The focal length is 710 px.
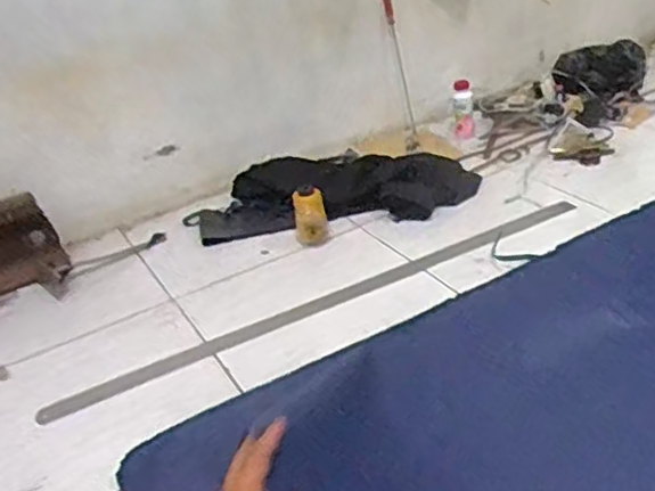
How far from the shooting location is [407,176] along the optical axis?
5.128 ft

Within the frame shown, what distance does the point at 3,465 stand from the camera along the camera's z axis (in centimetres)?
98.6

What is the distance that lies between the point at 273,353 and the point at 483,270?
39.5 cm

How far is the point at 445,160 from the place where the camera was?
5.410ft

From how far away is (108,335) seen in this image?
1218 mm

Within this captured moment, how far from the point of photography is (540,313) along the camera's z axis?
989 mm

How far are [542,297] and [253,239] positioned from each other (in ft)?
2.107

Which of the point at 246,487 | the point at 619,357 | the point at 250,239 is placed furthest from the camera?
the point at 250,239

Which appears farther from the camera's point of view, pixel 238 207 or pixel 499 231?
pixel 238 207

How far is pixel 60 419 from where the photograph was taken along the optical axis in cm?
104.4

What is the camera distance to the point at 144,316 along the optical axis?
1251 mm

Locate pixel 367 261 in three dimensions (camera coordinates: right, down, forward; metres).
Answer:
(0.077, 0.031, 1.368)

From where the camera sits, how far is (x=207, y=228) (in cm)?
151.0

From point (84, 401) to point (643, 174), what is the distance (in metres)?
1.169

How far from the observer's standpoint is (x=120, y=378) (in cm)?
110.0

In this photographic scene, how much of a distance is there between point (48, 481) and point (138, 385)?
0.185 m

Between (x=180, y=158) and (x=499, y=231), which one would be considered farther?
(x=180, y=158)

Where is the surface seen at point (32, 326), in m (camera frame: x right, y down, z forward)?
(-0.503, 0.139, 1.258)

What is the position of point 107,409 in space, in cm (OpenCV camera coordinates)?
(-31.9, 23.9, 106.0)

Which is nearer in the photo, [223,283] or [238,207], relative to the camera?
[223,283]

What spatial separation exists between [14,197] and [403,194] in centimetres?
75.2

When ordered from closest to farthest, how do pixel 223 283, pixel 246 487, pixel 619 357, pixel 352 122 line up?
1. pixel 246 487
2. pixel 619 357
3. pixel 223 283
4. pixel 352 122

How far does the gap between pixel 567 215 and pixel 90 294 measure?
91.9 centimetres
